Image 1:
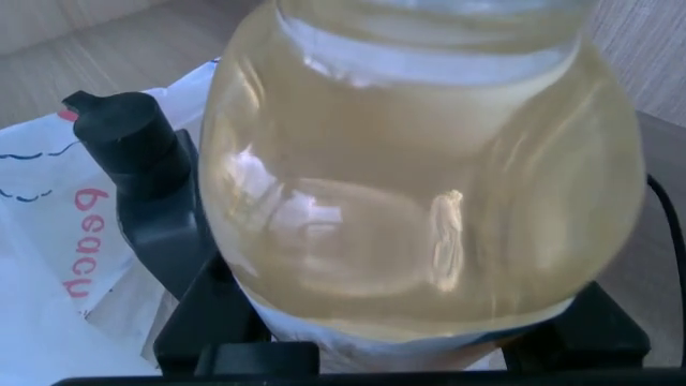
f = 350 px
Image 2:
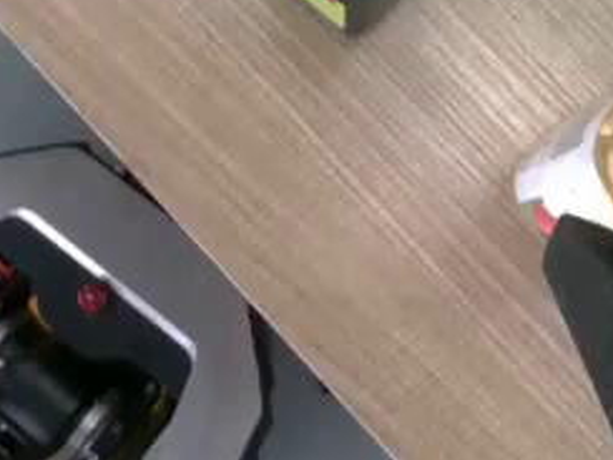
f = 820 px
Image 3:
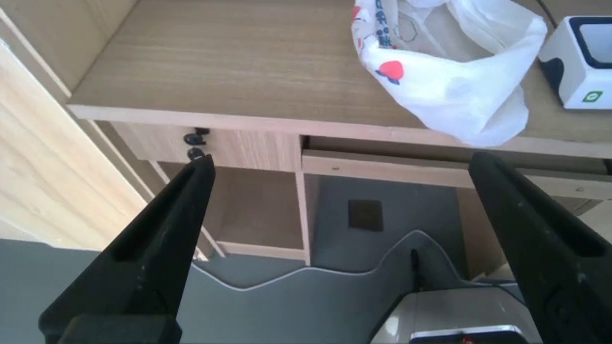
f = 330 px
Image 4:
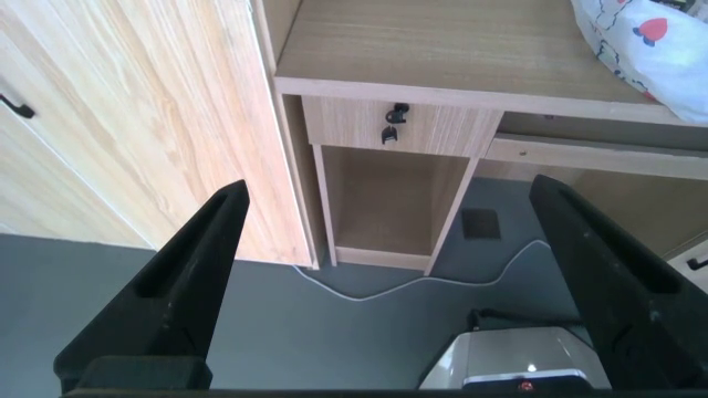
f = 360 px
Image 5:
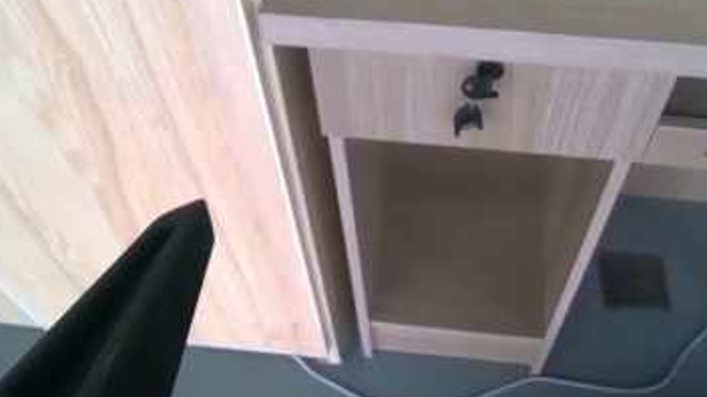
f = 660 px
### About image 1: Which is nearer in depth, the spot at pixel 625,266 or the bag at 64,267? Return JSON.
{"estimate": "bag at 64,267"}

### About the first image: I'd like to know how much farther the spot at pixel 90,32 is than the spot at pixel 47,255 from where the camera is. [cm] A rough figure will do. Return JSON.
{"estimate_cm": 30}

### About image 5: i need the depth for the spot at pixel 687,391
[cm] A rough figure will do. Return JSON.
{"estimate_cm": 103}

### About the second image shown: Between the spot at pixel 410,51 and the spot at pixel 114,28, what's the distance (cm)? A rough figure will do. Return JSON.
{"estimate_cm": 13}

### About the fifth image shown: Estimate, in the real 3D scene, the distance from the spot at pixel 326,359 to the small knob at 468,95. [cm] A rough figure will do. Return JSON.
{"estimate_cm": 66}

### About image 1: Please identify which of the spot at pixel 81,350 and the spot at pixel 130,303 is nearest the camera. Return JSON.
{"estimate": "spot at pixel 81,350"}

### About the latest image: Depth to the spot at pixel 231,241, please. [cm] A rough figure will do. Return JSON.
{"estimate_cm": 78}

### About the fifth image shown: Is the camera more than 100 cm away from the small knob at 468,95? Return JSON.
{"estimate": false}

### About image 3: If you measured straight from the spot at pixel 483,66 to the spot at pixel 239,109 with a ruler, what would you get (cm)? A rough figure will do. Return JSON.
{"estimate_cm": 29}

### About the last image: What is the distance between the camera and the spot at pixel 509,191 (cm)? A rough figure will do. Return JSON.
{"estimate_cm": 113}

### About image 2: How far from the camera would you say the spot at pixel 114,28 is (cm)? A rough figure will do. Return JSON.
{"estimate_cm": 36}

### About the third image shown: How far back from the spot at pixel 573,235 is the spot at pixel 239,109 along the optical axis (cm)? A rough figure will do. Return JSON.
{"estimate_cm": 36}

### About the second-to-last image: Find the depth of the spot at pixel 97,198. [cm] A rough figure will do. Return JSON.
{"estimate_cm": 82}

